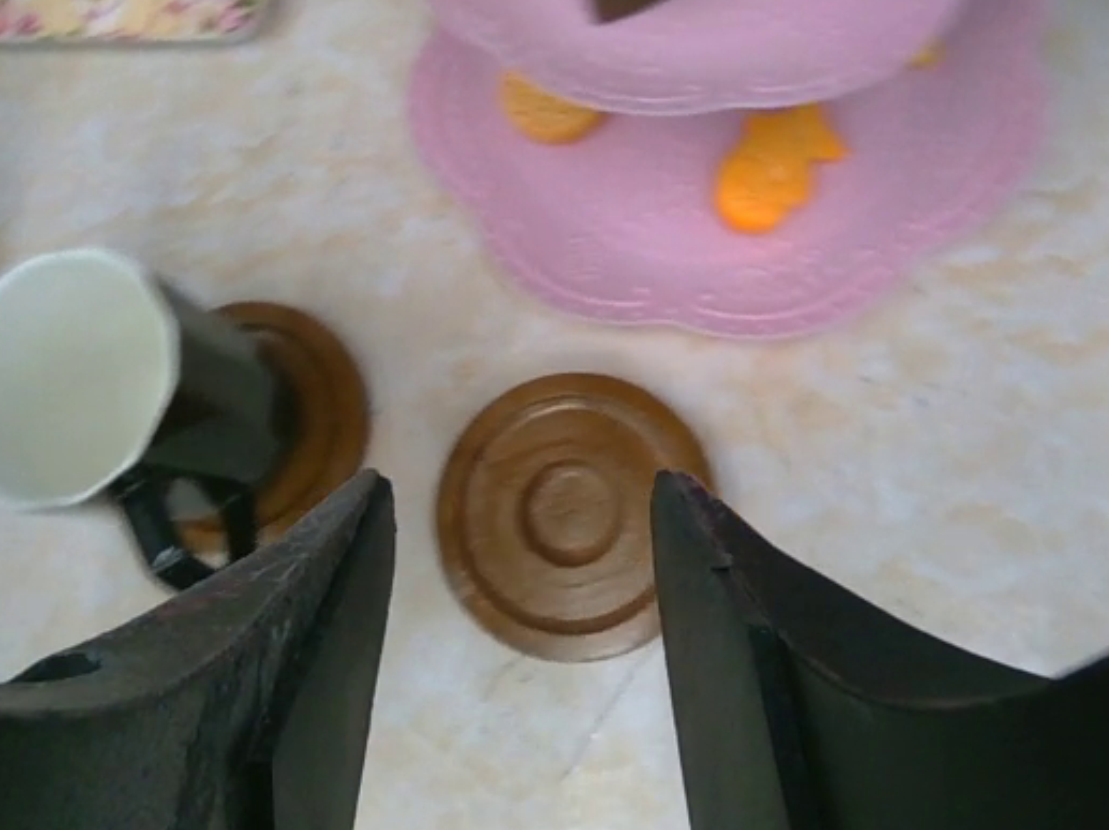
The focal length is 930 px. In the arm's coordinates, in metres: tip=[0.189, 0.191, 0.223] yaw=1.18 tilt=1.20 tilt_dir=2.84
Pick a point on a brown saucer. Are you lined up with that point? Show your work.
Brown saucer: pixel (560, 451)
Spot straight below the gripper: (667, 593)
Error right in the picture ≈ -0.038 m
Error up in the picture ≈ 0.053 m
Picture right, in the arm's axes = (cos(yaw), sin(yaw)) = (cos(1.18), sin(1.18)) = (0.381, 0.925)
Picture up, in the arm's axes = (-sin(yaw), cos(yaw)) = (-0.925, 0.381)
Move = error right × picture right + error up × picture up = -0.038 × (0.381, 0.925) + 0.053 × (-0.925, 0.381) = (-0.064, -0.015) m
New position = tip + move = (0.189, 0.191) + (-0.064, -0.015) = (0.125, 0.176) m
Distance to move = √((-0.064)² + (-0.015)²) = 0.066 m
Lined up (within 0.02 m)? 0.066 ≥ 0.02, so no
